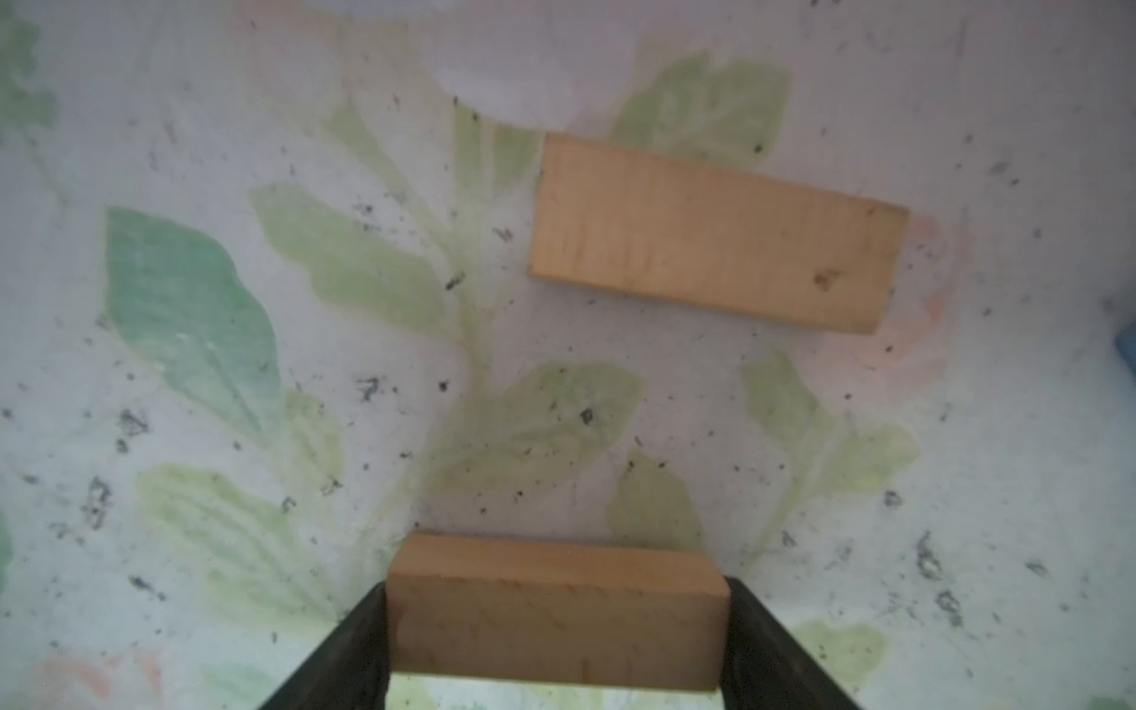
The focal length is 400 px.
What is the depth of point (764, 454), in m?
0.103
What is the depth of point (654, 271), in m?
0.079
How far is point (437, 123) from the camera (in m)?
0.085
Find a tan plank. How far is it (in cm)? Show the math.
Pixel: (550, 612)
Opposite edges: (387, 601), (726, 624)
Span in pixels = sqrt((726 - 387)^2 + (624 - 601)^2) = 340 px
True span: about 7.2 cm
Distance = focal length * true span / span in pixels = 400 * 7.2 / 340 = 8.5 cm
